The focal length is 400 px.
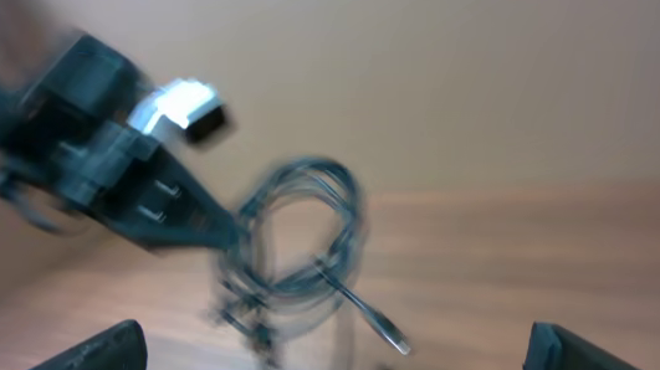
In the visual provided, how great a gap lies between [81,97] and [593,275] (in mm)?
486

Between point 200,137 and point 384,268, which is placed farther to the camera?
point 384,268

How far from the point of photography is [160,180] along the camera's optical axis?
0.284m

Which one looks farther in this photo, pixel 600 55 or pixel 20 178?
pixel 600 55

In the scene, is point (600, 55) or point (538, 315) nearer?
point (538, 315)

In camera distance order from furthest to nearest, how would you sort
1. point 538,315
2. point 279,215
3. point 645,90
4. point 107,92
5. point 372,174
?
point 279,215 > point 372,174 > point 645,90 > point 538,315 > point 107,92

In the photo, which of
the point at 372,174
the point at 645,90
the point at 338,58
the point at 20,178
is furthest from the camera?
the point at 372,174

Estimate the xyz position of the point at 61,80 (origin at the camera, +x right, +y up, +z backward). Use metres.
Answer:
(-0.199, 0.078, -0.305)

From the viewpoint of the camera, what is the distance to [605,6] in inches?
18.02

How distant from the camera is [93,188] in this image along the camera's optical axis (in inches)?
10.32

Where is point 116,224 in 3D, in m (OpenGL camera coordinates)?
(-0.143, -0.026, -0.272)

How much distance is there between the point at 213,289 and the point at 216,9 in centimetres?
47.4

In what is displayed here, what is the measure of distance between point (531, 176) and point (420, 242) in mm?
205

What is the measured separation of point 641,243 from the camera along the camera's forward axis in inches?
16.15

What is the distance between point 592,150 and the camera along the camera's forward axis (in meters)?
0.535

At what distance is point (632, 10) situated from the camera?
44.9 cm

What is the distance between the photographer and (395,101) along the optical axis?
2.083ft

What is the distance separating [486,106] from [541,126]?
7.9 centimetres

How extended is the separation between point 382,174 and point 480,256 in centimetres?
27.2

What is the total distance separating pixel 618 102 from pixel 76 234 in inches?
42.42

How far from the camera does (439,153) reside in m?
0.643

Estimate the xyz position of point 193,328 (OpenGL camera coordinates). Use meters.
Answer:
(-0.175, -0.184, -0.517)

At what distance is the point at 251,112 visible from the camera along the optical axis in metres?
0.784
